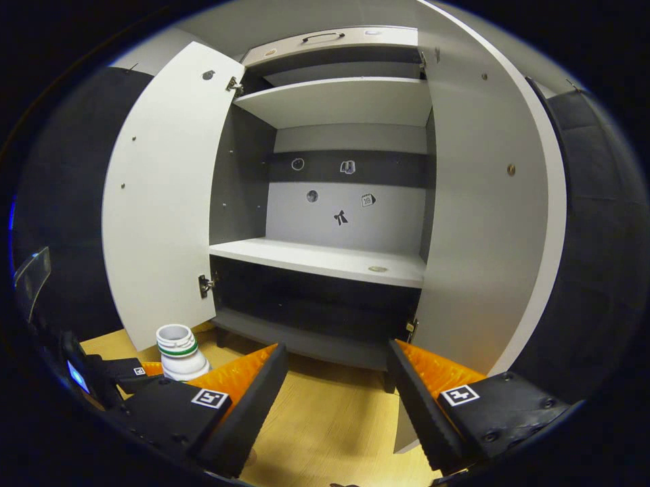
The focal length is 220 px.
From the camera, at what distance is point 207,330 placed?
0.628 m

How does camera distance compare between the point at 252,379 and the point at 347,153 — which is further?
the point at 347,153

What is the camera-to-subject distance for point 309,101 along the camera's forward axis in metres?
0.454

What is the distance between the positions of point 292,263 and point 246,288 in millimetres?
330

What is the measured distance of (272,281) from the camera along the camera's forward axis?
73.4cm

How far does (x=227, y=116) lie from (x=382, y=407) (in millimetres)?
893

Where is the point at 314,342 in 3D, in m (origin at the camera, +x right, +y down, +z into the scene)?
(-0.027, 0.266, 0.463)

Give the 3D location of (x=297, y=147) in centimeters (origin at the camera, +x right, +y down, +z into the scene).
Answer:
(-9.2, -35.9, 64.0)

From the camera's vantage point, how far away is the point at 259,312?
57.7 cm

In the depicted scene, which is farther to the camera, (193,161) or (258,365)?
(193,161)

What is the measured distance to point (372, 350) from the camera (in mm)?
439

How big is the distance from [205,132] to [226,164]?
4.75 inches

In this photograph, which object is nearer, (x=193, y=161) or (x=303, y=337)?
(x=193, y=161)

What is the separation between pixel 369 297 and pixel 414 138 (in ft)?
1.880

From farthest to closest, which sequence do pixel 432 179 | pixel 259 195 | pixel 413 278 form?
pixel 259 195 > pixel 432 179 > pixel 413 278

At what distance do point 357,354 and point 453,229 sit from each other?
36.9cm

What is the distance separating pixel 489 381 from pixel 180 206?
507 millimetres

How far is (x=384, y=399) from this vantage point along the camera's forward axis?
37.5 centimetres

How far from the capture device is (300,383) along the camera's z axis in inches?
17.16

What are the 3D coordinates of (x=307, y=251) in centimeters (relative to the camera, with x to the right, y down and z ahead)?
(-4.2, 2.3, 51.8)

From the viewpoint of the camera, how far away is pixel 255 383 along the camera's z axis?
0.086 m

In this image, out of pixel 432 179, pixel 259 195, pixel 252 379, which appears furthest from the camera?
pixel 259 195

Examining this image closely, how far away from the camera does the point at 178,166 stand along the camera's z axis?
333mm
